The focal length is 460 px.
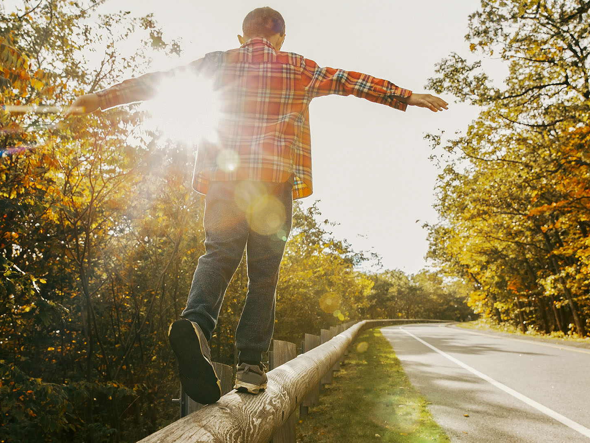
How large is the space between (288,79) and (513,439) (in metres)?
3.73

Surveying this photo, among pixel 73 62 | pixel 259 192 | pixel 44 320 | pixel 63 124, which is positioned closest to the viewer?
pixel 259 192

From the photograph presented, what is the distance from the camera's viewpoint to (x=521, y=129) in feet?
55.1

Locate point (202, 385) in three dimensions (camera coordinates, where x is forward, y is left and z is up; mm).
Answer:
(1848, 372, -659)

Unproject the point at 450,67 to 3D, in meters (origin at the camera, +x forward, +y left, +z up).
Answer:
(15.72, -5.41, 5.36)

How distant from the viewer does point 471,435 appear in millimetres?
4251

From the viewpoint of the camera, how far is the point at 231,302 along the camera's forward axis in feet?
35.5

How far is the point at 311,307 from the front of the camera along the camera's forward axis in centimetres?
1960

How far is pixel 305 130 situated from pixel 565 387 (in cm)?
616

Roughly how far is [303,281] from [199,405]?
602 inches

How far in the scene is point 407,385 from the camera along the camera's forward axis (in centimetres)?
714

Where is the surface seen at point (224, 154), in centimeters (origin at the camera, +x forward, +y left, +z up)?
(238, 36, 35)

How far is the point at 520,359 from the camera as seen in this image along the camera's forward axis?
10347mm

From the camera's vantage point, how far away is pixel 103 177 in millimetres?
6892

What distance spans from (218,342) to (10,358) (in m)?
4.26

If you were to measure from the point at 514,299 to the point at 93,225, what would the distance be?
111ft

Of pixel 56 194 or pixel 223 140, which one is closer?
pixel 223 140

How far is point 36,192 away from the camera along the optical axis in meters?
6.24

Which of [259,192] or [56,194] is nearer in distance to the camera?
[259,192]

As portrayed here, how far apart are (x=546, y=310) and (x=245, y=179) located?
36.6 metres

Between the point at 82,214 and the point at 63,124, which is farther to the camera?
the point at 82,214

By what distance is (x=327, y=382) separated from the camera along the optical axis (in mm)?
7428

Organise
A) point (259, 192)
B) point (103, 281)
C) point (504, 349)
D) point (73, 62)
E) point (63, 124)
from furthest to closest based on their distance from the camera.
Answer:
point (504, 349) → point (103, 281) → point (73, 62) → point (63, 124) → point (259, 192)
